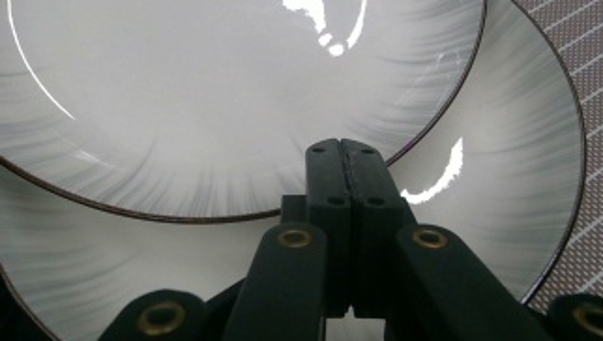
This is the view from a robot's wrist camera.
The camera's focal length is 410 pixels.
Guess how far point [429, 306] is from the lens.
Point [429, 306] sits about 0.057m away.
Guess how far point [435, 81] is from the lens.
Point [435, 81] sits about 0.136m away.
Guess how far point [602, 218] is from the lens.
Point [602, 218] sits about 0.142m away.
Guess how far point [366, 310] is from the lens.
Point [366, 310] sits about 0.079m away.
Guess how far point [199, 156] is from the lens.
Point [199, 156] sits about 0.141m away.
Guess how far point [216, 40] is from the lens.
Point [216, 40] sits about 0.165m away.
